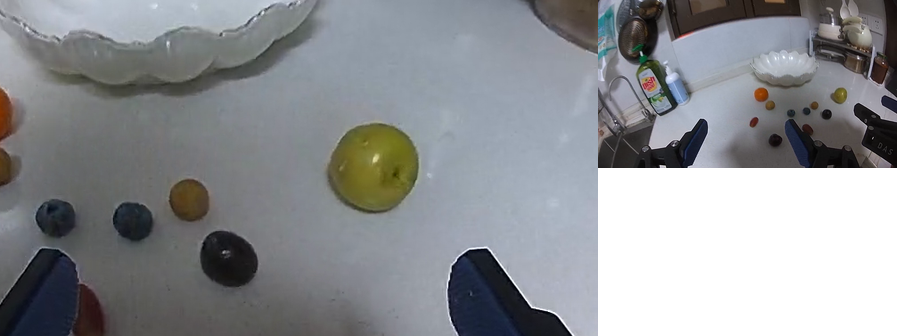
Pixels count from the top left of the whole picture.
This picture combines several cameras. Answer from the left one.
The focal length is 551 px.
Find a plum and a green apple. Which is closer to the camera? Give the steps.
Plum: pixel (229, 256), depth ≈ 25.6 cm
Green apple: pixel (374, 165), depth ≈ 28.2 cm
Depths: 25.6 < 28.2
Closer to the camera: plum
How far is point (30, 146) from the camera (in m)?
0.348
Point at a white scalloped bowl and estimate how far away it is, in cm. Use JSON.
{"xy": [159, 49], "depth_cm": 34.0}
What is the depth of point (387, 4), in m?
0.526
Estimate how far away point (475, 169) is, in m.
0.333
